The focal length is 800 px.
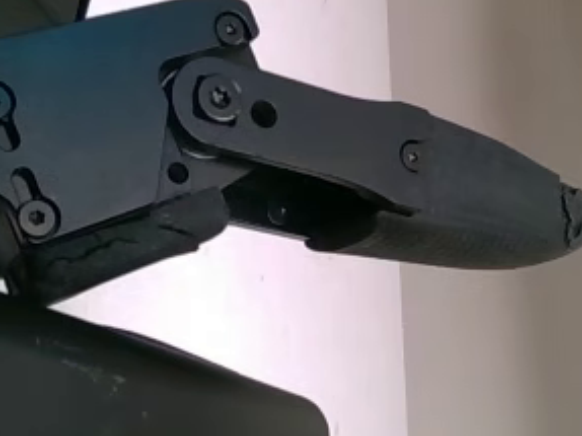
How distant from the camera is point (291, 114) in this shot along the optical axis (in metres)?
0.09

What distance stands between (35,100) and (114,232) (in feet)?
0.05

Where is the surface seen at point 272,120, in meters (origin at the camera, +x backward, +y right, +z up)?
(-0.092, -0.002, 0.011)

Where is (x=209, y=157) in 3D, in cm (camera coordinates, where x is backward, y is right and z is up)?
(-8.9, -0.9, 0.7)

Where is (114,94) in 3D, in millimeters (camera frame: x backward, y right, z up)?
(-83, -19, 13)

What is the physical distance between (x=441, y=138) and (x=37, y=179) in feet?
0.17

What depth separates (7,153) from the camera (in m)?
0.07

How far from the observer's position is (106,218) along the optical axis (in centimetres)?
8.0

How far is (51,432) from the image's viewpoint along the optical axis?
0.06 metres

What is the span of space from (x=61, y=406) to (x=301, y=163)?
4.1 cm

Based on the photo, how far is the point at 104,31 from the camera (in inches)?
3.27

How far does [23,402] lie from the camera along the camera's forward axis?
6.2 cm

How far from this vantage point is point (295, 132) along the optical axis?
93mm

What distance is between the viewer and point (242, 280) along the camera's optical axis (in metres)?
0.40

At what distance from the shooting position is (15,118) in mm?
76
